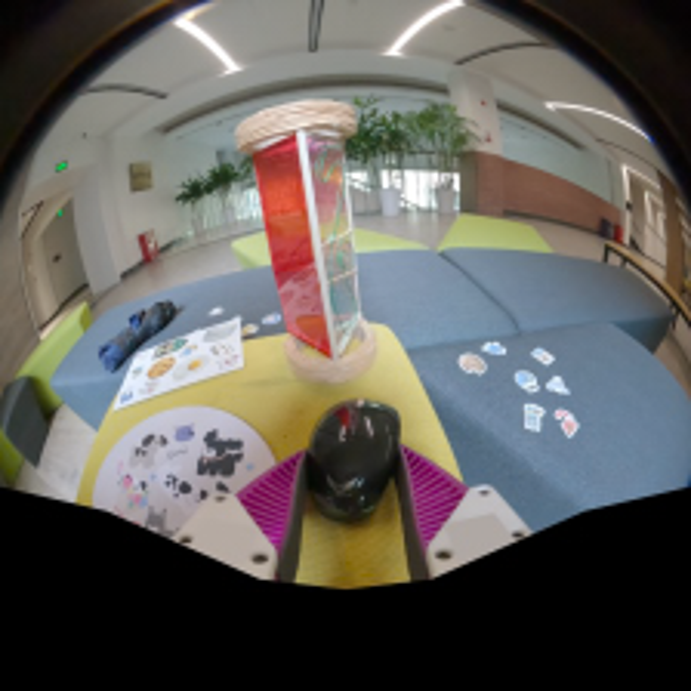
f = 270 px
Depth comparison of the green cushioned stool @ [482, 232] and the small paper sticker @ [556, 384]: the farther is the green cushioned stool.
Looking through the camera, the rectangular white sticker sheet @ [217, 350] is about 34.1cm away.
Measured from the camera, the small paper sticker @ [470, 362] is 34.0cm away.
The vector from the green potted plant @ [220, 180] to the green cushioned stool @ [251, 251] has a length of 552.8cm.
